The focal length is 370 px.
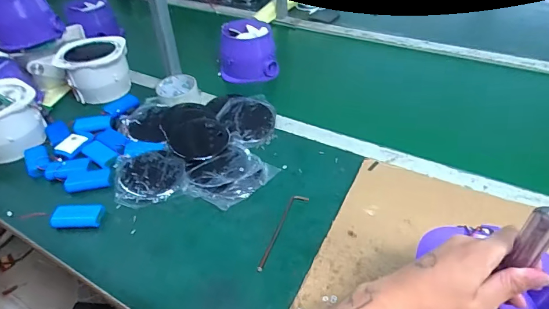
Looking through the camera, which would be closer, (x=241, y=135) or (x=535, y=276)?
(x=535, y=276)

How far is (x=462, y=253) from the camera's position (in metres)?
0.30

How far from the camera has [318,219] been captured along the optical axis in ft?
1.77

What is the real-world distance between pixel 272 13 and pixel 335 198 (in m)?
0.77

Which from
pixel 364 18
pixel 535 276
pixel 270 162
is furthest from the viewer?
pixel 364 18

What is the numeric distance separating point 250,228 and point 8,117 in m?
0.51

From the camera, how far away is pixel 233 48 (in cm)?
87.7

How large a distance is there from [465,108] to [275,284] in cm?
73.5

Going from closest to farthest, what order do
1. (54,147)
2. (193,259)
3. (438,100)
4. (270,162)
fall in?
(193,259) < (270,162) < (54,147) < (438,100)

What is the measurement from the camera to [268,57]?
2.894 ft

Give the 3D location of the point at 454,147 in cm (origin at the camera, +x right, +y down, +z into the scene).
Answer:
(47.6, -1.8, 98.4)

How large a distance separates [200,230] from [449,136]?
0.74 metres

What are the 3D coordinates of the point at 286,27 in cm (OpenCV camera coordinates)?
(3.9, -39.8, 116.6)

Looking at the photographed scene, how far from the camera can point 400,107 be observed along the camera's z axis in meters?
1.06

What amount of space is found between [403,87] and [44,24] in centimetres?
95.7

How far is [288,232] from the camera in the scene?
0.53 m

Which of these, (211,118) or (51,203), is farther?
(211,118)

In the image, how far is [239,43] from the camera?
0.88 metres

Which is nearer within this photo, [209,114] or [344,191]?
[344,191]

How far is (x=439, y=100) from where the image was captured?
0.99 metres

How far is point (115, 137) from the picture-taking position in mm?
709

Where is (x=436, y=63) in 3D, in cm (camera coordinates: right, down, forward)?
(41.9, -23.4, 95.9)

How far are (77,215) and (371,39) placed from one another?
2.743ft
